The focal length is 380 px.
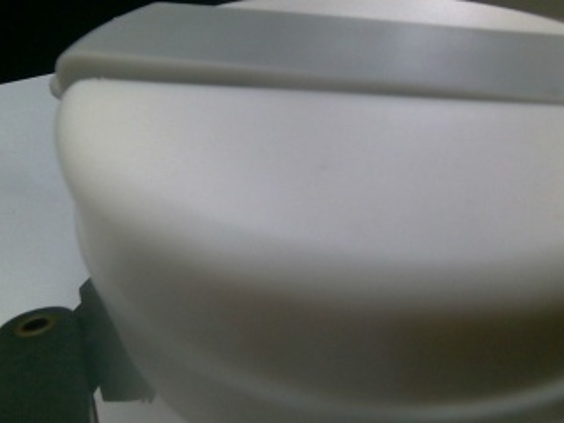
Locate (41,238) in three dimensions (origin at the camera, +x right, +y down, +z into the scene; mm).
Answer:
(-120, 14, 196)

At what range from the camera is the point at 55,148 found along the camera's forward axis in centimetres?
26.8

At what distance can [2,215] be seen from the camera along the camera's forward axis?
21.0 cm

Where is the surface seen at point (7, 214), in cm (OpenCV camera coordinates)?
(-14.6, 0.1, 21.1)

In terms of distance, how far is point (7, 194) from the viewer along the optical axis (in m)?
0.23

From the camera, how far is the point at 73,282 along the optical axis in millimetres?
173

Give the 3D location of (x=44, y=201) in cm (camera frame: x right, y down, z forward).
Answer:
(-13.2, -0.5, 22.0)

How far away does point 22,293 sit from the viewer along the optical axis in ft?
0.55

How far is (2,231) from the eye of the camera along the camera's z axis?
20.0cm

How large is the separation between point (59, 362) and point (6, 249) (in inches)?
6.52

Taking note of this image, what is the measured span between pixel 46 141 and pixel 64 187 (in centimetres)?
6.7

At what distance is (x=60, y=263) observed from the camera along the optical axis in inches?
7.18

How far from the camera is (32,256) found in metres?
0.19

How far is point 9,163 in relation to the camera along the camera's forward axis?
0.25 m
